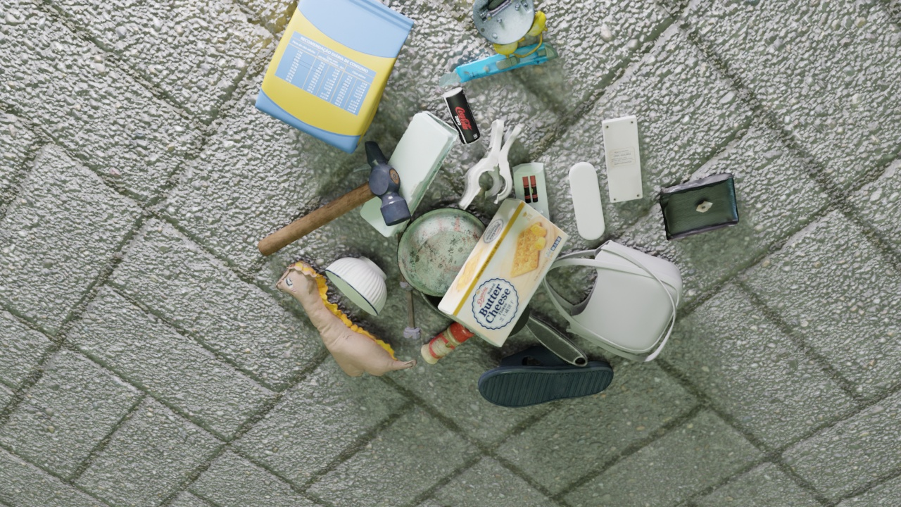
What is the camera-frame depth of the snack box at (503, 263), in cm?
99.9
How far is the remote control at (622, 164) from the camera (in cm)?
99.7
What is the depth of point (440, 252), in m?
1.01
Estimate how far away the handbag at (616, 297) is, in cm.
109.1
